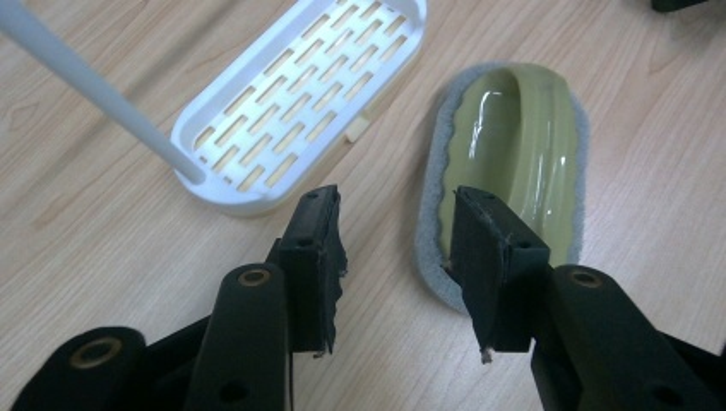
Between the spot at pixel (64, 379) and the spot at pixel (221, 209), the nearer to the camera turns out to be the spot at pixel (64, 379).
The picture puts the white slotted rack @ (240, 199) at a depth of 6.9 in.
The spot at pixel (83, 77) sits 4.0 in from the camera.
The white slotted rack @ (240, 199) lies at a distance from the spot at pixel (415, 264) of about 3.7 in.
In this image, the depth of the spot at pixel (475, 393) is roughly 7.0 in.
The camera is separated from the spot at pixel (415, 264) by 7.6 in.
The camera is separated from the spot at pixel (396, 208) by 7.9 in.
